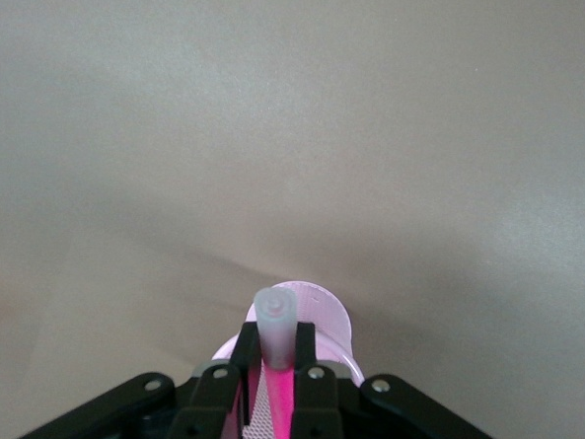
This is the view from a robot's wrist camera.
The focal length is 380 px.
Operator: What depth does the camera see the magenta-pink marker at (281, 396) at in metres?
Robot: 0.165 m
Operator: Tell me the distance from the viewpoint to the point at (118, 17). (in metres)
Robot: 0.280 m
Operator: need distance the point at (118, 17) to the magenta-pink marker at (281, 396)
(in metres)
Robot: 0.281 m
